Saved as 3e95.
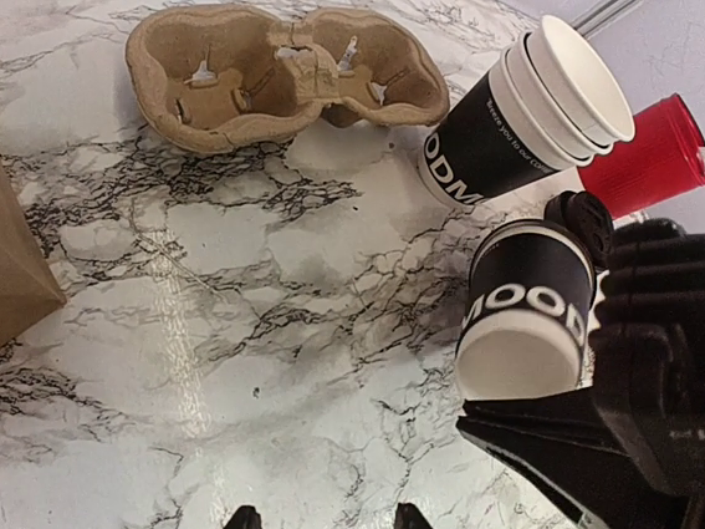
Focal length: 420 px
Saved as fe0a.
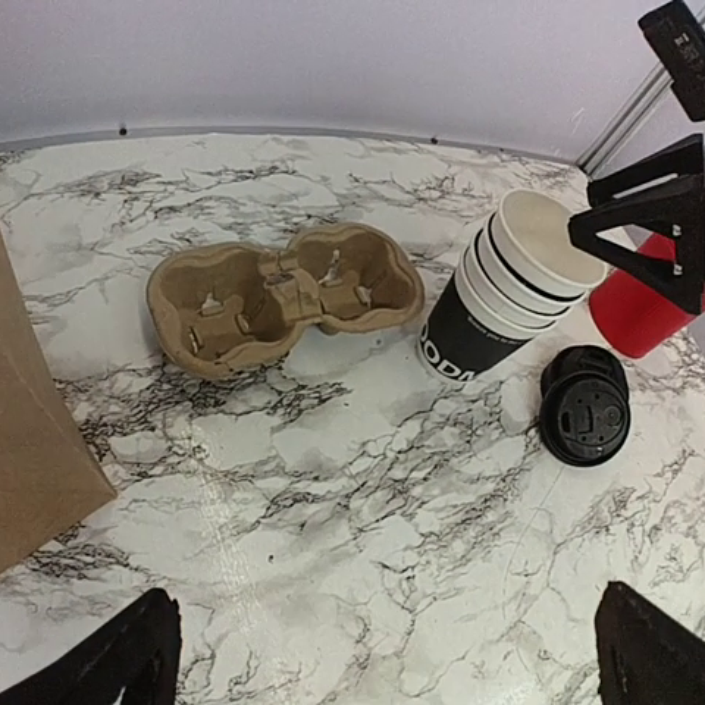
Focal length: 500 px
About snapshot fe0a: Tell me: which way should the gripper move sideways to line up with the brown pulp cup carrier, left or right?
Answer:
Left
